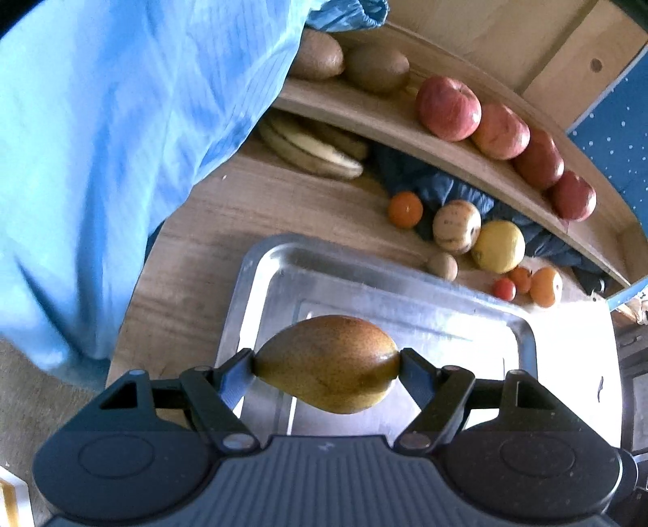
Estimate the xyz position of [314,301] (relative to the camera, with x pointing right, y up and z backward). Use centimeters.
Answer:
(-0.8, -1.3, -21.6)

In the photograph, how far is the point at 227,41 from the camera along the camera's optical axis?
0.456 ft

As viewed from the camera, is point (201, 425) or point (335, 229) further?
point (335, 229)

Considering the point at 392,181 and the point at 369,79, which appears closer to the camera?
the point at 369,79

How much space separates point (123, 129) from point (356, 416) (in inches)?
8.81

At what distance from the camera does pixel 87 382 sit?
214 mm

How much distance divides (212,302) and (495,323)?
256 millimetres

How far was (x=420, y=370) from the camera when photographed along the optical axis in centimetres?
11.6

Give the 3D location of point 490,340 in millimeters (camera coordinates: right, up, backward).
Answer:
(157, -55, -256)

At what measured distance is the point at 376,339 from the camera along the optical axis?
0.436ft

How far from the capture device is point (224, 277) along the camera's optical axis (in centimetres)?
20.4

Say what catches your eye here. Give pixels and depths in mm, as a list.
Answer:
- metal tray [259,283]: 200 mm
- pear [328,363]: 124 mm

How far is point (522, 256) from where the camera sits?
0.263 m

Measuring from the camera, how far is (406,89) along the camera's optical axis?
268mm

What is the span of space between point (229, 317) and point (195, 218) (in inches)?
3.56

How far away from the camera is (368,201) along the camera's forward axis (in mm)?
278

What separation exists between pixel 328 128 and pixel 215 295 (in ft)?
0.609

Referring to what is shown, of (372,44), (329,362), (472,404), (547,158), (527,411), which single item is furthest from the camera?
(547,158)
